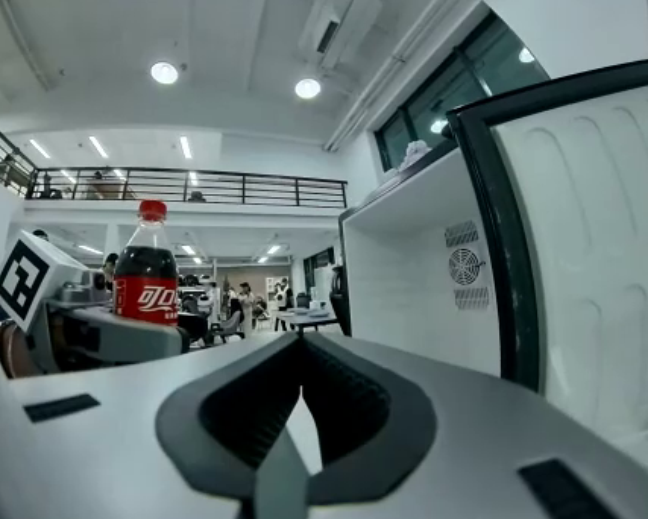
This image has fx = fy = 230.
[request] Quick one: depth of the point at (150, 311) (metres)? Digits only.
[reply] 0.17
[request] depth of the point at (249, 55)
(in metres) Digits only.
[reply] 2.73
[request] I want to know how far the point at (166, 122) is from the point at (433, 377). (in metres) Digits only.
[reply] 4.93
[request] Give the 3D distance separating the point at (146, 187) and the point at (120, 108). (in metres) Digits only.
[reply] 1.60
